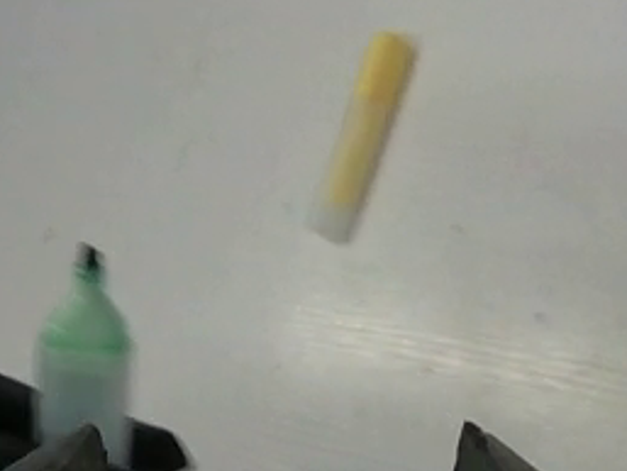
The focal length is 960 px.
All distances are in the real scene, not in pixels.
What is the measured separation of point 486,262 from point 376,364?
0.08 meters

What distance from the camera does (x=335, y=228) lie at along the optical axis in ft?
1.76

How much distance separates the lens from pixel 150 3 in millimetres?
643

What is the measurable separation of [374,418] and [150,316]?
0.523 feet

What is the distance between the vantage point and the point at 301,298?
1.752ft

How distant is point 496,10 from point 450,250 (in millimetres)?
135

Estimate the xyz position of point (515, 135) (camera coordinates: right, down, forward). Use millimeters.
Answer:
(105, -51, 507)

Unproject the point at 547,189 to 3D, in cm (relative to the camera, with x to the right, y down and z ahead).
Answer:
(11.9, -2.3, 49.1)

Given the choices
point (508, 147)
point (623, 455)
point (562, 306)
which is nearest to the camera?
point (623, 455)

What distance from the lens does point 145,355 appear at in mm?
568

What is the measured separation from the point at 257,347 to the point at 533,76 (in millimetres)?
208

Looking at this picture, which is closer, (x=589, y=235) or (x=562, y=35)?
(x=589, y=235)

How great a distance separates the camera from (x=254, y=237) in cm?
55.8

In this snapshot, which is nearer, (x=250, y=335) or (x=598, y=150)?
(x=598, y=150)

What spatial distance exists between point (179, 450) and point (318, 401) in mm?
252

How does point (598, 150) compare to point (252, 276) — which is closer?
point (598, 150)

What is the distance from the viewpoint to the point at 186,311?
564 mm

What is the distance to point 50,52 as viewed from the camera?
2.201 ft

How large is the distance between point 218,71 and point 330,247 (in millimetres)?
143

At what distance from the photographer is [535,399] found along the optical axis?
1.521 ft

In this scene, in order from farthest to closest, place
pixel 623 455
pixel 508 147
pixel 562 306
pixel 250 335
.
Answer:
pixel 250 335 > pixel 508 147 > pixel 562 306 > pixel 623 455

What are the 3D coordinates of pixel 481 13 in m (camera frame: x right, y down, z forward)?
(0.092, -0.120, 0.537)

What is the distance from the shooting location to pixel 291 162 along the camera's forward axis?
56.2 cm
